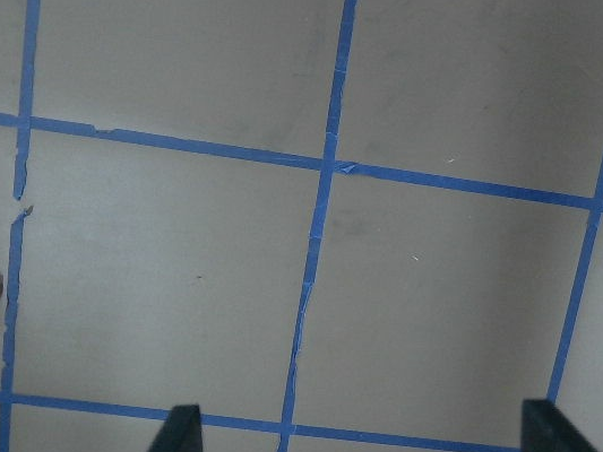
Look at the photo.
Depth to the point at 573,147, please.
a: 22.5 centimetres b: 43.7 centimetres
b: 43.7 centimetres
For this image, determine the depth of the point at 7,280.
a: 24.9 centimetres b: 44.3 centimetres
b: 44.3 centimetres
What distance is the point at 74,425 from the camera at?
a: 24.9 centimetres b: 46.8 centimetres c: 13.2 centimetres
b: 46.8 centimetres
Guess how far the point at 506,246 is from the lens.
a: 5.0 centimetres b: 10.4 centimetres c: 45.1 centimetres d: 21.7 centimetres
c: 45.1 centimetres
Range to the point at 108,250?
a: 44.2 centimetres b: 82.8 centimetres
a: 44.2 centimetres
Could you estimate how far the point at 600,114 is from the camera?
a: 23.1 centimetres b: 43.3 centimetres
b: 43.3 centimetres
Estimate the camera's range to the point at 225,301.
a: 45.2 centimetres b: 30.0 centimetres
a: 45.2 centimetres
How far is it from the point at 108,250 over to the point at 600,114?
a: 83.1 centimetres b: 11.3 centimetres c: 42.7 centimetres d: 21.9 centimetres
c: 42.7 centimetres
